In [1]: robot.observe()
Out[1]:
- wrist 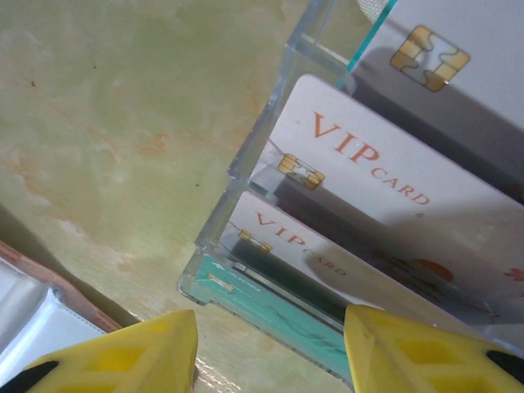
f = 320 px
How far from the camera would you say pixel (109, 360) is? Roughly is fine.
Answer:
The depth of pixel (109, 360) is 7 centimeters.
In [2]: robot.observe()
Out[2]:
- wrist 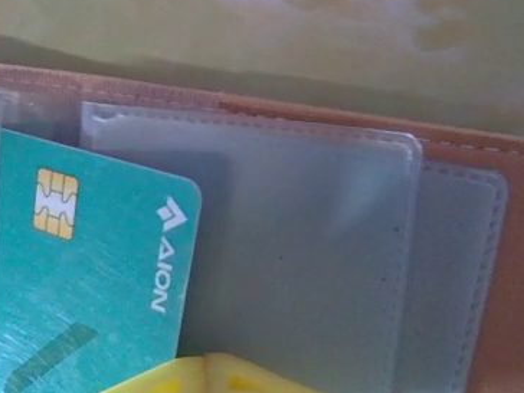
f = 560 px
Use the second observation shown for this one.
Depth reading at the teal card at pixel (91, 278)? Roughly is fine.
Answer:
Judging by eye, the teal card at pixel (91, 278) is 10 centimeters from the camera.
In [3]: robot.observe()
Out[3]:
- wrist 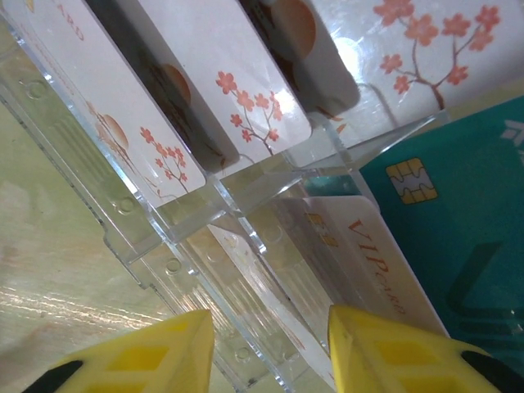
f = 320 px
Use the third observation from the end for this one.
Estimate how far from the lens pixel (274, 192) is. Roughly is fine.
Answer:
The photo places pixel (274, 192) at a depth of 8 centimeters.
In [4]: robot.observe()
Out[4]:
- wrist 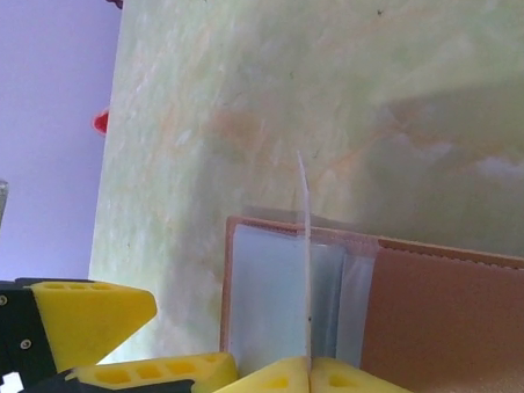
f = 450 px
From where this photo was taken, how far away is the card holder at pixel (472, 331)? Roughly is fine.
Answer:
The camera is separated from the card holder at pixel (472, 331) by 10 centimeters.
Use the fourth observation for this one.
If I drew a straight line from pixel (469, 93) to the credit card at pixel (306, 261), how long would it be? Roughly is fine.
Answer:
In the real scene, pixel (469, 93) and the credit card at pixel (306, 261) are separated by 7 centimeters, point to point.
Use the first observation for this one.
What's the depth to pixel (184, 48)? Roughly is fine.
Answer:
Pixel (184, 48) has a depth from the camera of 15 centimeters.
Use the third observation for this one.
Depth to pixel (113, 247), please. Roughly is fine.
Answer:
Measured from the camera, pixel (113, 247) is 15 centimeters away.
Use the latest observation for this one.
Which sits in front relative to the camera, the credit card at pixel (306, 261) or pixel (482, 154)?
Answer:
Weighing the credit card at pixel (306, 261) against pixel (482, 154) for camera distance, the nearer is pixel (482, 154).
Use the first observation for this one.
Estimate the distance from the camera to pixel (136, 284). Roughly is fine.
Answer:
Looking through the camera, pixel (136, 284) is about 15 centimeters away.
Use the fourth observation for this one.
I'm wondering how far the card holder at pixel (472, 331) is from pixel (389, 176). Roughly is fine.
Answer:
The Euclidean distance from pixel (389, 176) to the card holder at pixel (472, 331) measures 5 centimeters.
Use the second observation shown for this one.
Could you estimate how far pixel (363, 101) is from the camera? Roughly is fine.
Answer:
Measured from the camera, pixel (363, 101) is 9 centimeters away.
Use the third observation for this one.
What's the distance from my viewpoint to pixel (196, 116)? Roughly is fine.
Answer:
The distance from the camera to pixel (196, 116) is 9 centimeters.
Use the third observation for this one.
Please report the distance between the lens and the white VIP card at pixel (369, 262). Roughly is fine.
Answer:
Along the camera's viewing axis, the white VIP card at pixel (369, 262) is 8 centimeters out.
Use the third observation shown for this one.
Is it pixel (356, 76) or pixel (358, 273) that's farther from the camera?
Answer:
Depth comparison of pixel (356, 76) and pixel (358, 273): the farther is pixel (358, 273).
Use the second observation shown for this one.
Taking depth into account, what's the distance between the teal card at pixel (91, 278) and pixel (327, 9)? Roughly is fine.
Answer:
The 3D distance between the teal card at pixel (91, 278) and pixel (327, 9) comes to 6 centimeters.
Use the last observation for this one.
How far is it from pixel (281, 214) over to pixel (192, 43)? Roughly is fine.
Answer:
As the crow flies, pixel (281, 214) to pixel (192, 43) is 18 centimeters.
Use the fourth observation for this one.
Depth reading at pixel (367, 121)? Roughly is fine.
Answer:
Relative to the camera, pixel (367, 121) sits at a depth of 14 centimeters.
